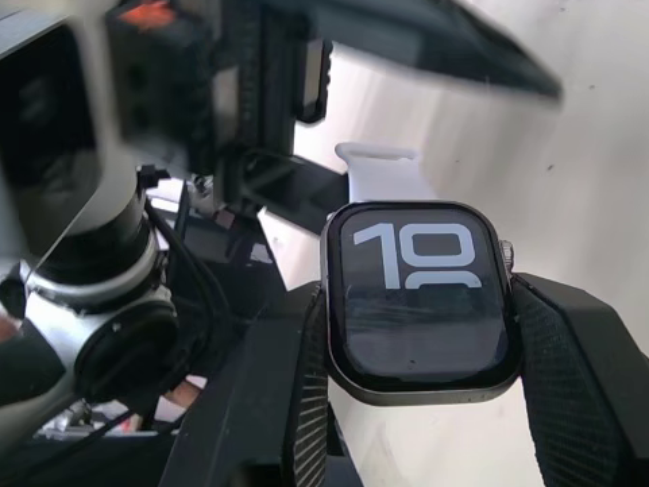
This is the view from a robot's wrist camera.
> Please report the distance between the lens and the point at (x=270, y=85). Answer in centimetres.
Around 14.5cm
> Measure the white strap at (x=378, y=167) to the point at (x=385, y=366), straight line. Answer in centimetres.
Around 5.5cm
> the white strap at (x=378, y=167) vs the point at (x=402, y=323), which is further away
The white strap at (x=378, y=167)
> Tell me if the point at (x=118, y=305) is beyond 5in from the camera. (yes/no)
Yes
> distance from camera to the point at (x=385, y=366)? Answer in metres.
Around 0.087m
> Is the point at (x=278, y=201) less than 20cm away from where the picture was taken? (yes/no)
Yes
